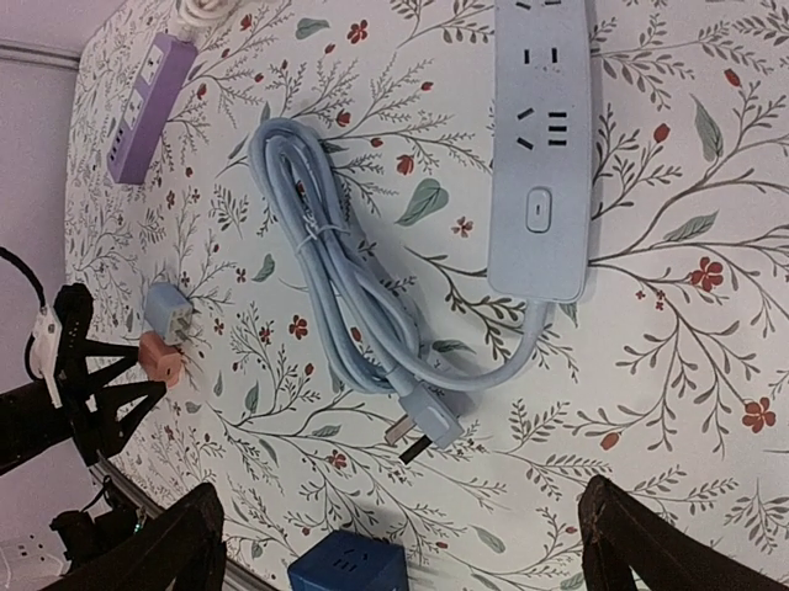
Suppose the robot spins its wrist half a turn around the camera's viewing axis. Would the purple power strip near <170, 56> then appear right or left of the dark-blue cube socket?
A) left
B) right
-> B
With the origin at the dark-blue cube socket and x increasing to the right in the image, is the grey power strip near <544, 64>'s x coordinate negative or positive?
A) negative
B) positive
-> B
Scanning upward from the bottom edge of the image, which of the dark-blue cube socket or the grey power strip near <544, 64> do you hit first?
A) the grey power strip
B) the dark-blue cube socket
-> B
For a time-of-flight sensor at the lens, would the purple power strip near <170, 56> or the grey power strip near <544, 64> return its echo later? Choose the grey power strip near <544, 64> or the purple power strip near <170, 56>.
A) the purple power strip
B) the grey power strip
-> A
If a point cloud filter discards everything beyond a cutoff distance, which of the grey power strip near <544, 64> or the dark-blue cube socket could survive while the other is cut?
A) the dark-blue cube socket
B) the grey power strip
-> B
If I flick the purple power strip near <170, 56> sideways toward whichever left-or-right border of the image is farthest, does it go right or left?
A) right
B) left
-> A
